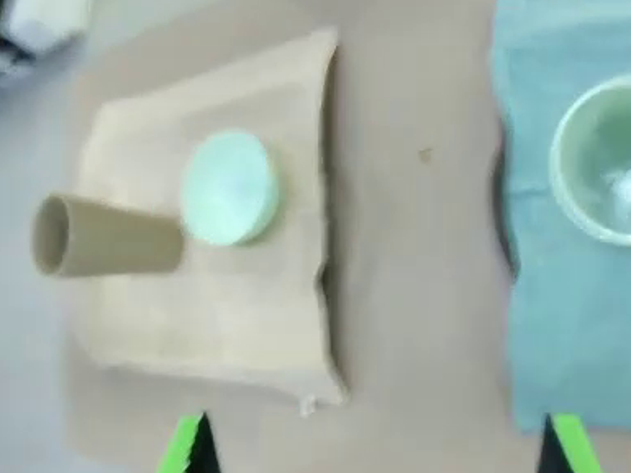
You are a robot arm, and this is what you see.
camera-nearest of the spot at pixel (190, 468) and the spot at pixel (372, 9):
The spot at pixel (190, 468)
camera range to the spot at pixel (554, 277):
42.7 cm
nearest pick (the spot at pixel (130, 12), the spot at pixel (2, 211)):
The spot at pixel (130, 12)
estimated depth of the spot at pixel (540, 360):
42.1 cm
